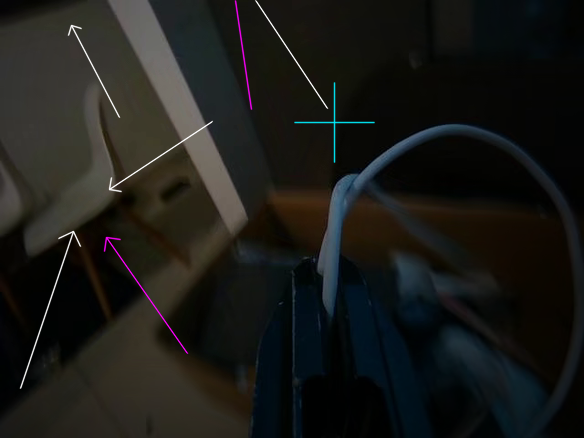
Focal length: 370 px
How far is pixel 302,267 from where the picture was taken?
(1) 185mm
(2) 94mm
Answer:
2
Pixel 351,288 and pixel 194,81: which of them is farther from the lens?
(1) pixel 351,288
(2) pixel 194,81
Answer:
2
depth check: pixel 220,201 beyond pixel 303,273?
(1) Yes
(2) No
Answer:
1
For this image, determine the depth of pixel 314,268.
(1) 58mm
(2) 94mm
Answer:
2
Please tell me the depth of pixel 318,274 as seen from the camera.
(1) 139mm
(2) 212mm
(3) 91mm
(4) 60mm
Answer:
3
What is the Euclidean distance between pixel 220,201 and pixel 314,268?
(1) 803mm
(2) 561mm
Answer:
1
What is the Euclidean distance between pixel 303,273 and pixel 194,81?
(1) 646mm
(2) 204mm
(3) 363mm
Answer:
1
